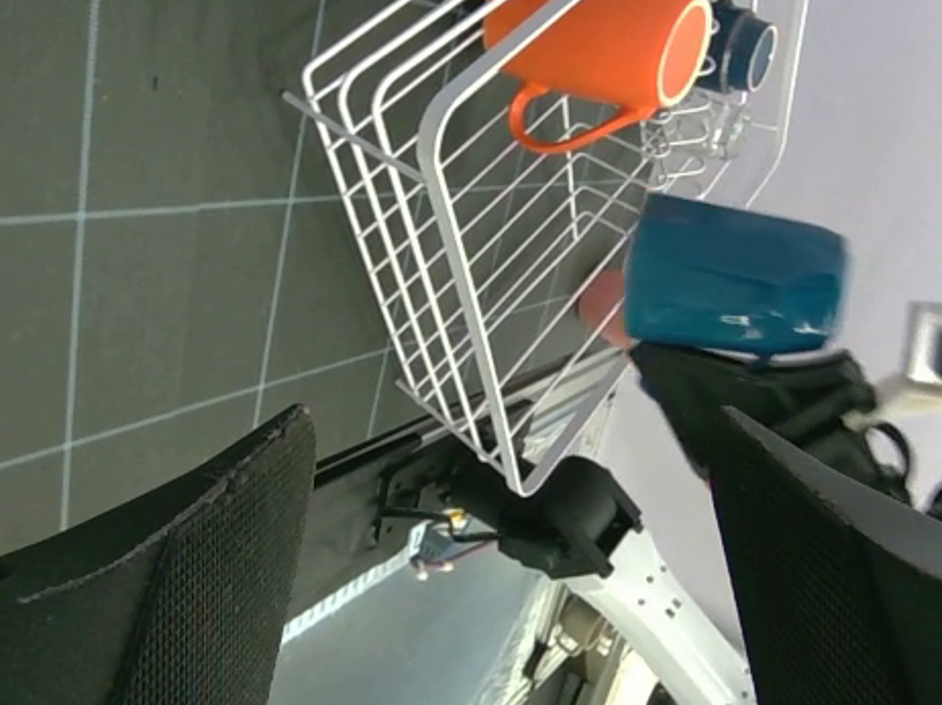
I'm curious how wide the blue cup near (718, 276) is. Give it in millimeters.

74 millimeters

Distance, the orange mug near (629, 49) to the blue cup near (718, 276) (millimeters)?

124 millimeters

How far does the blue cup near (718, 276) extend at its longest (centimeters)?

10.8 centimeters

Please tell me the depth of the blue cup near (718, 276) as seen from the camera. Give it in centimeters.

41.7 centimeters

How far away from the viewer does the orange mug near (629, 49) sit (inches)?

15.8 inches

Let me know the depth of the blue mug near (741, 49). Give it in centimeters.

58.2 centimeters

